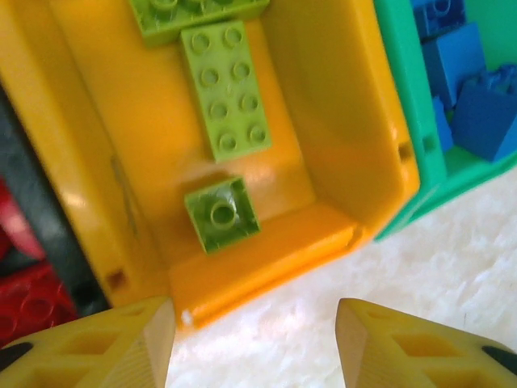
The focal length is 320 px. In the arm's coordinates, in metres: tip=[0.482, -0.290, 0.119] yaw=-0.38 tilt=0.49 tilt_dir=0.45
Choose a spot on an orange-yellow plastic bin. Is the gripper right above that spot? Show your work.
Orange-yellow plastic bin: at (266, 271)
Spot straight below the gripper: (207, 250)
Error right in the picture ≈ 0.024 m
Error up in the picture ≈ -0.007 m
Picture right, in the arm's axes = (cos(yaw), sin(yaw)) = (cos(-0.38), sin(-0.38)) = (0.929, -0.371)
Picture up, in the arm's axes = (-sin(yaw), cos(yaw)) = (0.371, 0.929)
Move = error right × picture right + error up × picture up = 0.024 × (0.929, -0.371) + (-0.007) × (0.371, 0.929) = (0.020, -0.015) m
New position = tip + move = (0.482, -0.290) + (0.020, -0.015) = (0.502, -0.305) m
Distance to move = √(0.020² + (-0.015)²) = 0.025 m
Lined up (within 0.02 m)? 0.025 ≥ 0.02, so no
